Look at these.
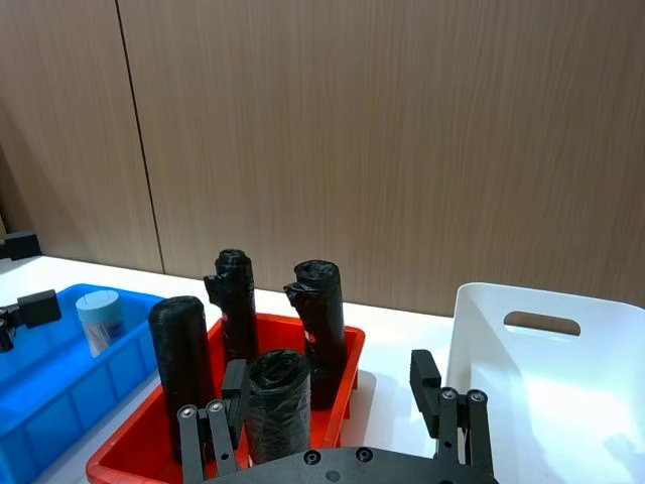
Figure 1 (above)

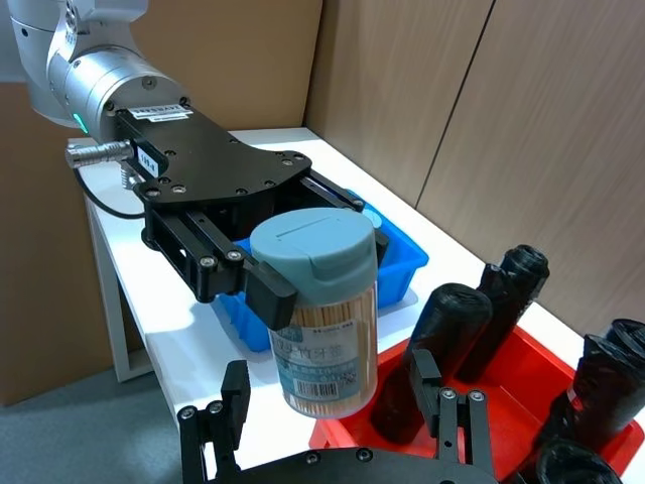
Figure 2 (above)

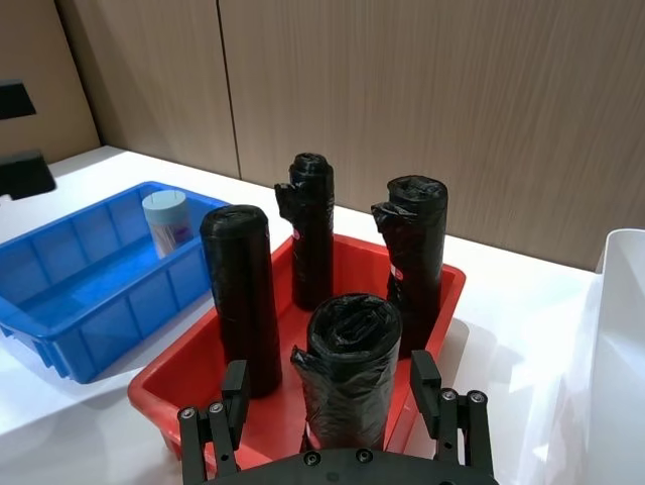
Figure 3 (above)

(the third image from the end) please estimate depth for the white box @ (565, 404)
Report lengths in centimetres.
43.2 cm
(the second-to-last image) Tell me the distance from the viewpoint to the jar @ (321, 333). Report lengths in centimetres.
14.8 cm
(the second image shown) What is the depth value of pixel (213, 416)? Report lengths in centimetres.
13.6 cm
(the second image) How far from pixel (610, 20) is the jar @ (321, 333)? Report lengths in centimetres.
51.8 cm
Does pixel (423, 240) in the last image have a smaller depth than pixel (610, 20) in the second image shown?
Yes
